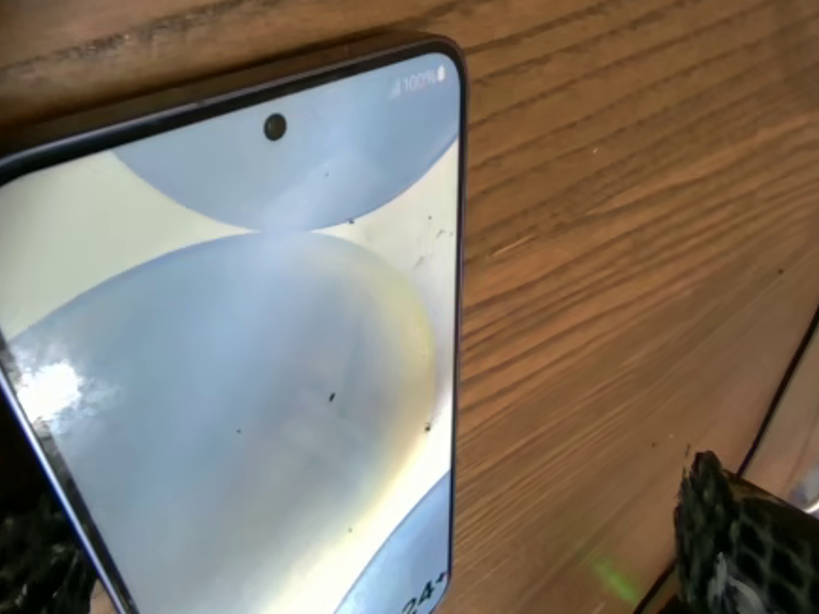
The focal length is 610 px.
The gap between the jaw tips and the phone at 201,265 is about 4.5 cm.
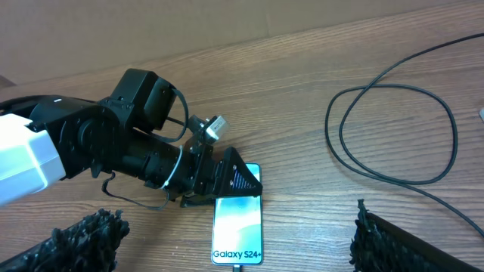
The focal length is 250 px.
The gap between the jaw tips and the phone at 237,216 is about 31.8 cm.
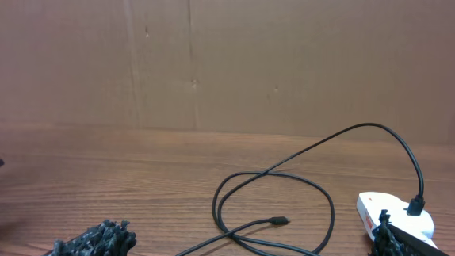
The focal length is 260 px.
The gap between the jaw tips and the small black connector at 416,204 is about 27.3 cm.
